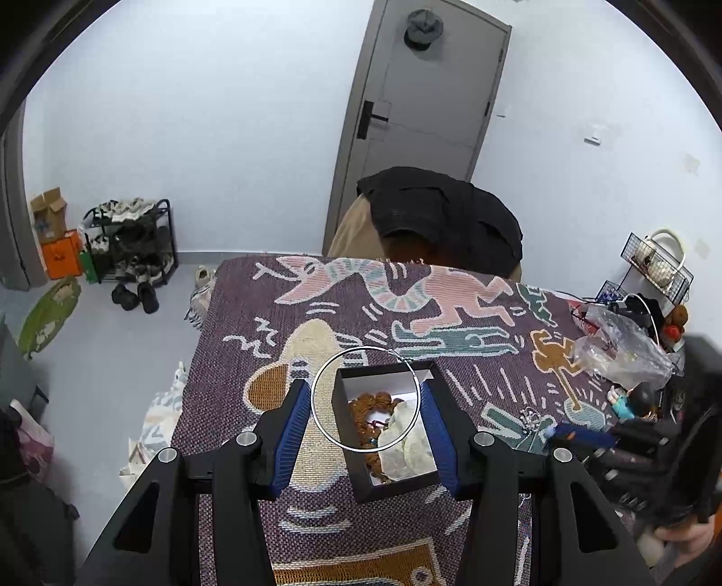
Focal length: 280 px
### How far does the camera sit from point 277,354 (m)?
0.315 m

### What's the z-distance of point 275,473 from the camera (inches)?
2.7 in

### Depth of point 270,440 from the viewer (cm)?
7.6 cm

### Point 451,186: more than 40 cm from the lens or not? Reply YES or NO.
YES

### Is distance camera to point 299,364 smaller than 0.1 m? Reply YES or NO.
NO

